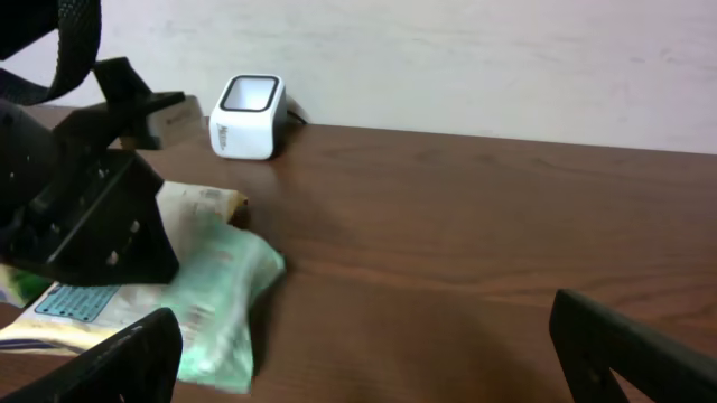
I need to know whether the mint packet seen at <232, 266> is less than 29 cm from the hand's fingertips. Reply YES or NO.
YES.
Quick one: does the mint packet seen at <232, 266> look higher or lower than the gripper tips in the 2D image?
Higher.
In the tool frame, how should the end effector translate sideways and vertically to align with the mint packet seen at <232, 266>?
Left by 9.3 cm, down by 8.8 cm.
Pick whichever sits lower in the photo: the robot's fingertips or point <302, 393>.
Point <302, 393>.
